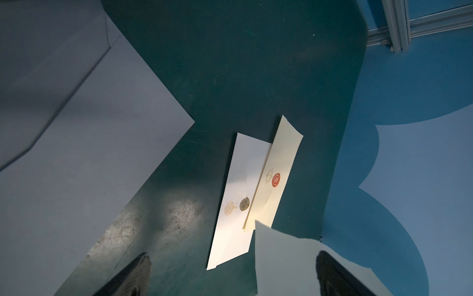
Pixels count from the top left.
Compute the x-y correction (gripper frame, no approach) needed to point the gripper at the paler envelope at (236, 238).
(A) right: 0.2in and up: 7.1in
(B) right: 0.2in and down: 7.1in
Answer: B
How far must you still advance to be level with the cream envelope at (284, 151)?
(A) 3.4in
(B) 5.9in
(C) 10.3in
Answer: C
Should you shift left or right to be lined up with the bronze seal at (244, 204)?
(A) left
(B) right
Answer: B
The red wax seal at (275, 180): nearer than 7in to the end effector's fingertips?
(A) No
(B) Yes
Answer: A
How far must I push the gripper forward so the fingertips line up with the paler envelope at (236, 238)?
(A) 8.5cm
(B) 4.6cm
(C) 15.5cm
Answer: C
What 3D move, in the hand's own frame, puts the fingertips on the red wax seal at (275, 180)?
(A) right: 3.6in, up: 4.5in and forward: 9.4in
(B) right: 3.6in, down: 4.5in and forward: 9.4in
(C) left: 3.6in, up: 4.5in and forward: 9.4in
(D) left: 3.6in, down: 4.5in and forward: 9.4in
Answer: B
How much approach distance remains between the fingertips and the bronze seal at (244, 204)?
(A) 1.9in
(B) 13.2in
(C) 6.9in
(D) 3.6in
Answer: C
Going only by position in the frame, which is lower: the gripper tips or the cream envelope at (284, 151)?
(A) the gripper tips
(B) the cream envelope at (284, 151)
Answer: A
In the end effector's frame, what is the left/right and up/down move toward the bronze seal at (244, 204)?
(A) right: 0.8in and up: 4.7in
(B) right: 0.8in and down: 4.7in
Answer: B
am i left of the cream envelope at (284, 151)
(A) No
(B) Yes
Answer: B
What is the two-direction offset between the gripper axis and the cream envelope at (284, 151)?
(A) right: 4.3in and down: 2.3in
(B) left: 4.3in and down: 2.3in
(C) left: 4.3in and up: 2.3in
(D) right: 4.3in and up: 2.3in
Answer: A
